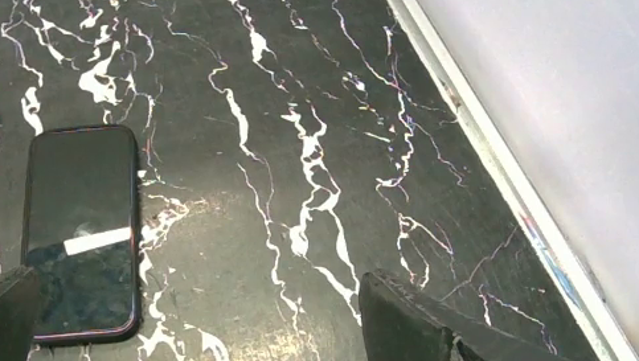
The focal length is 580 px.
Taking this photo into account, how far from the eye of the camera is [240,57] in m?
0.44

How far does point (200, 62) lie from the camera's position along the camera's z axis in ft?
1.43

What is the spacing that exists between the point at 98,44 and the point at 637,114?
363 millimetres

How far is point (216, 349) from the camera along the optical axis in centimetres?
34.1

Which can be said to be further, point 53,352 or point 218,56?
point 218,56

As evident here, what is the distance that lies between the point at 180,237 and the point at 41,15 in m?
0.23

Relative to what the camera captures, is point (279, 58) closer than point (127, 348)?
No

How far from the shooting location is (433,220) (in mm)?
397

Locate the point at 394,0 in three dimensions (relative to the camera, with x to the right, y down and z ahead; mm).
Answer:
(57, -143, 480)

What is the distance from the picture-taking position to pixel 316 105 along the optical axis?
428 millimetres

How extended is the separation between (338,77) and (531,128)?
13.8 cm

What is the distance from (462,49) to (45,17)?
12.85 inches

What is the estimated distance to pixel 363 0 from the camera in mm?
477

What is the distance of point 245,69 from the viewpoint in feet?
1.43

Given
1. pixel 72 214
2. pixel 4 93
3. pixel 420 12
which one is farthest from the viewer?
pixel 420 12

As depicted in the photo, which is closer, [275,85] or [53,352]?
[53,352]

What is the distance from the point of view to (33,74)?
0.42 metres

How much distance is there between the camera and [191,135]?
1.333 ft

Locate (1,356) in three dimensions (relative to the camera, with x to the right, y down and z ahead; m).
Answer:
(-0.069, 0.039, 0.114)

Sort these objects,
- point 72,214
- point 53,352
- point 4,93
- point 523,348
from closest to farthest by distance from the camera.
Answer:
point 523,348
point 53,352
point 72,214
point 4,93

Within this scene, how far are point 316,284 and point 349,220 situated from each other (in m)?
0.05

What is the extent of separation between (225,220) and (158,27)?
17.5 cm

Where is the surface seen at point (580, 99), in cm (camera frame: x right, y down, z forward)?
(15.8, -4.9, 38.5)
